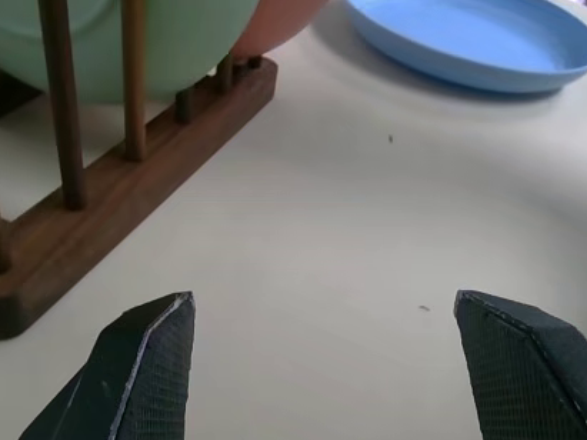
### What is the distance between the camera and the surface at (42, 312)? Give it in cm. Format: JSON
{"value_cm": 18.2}

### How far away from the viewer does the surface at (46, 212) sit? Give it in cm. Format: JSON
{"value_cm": 19.5}

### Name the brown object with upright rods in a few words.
A wooden dish rack

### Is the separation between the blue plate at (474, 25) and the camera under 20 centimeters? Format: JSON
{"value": false}

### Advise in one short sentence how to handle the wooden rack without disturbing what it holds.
Keep the rack upright and move it slowly so that the items in it don't slip out.

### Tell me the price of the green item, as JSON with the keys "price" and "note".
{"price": null, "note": "The price can't be told from a photo."}

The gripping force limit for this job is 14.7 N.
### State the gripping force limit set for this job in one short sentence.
The gripping force limit is 14.7 N.

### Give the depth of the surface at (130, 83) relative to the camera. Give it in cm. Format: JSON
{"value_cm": 20.7}

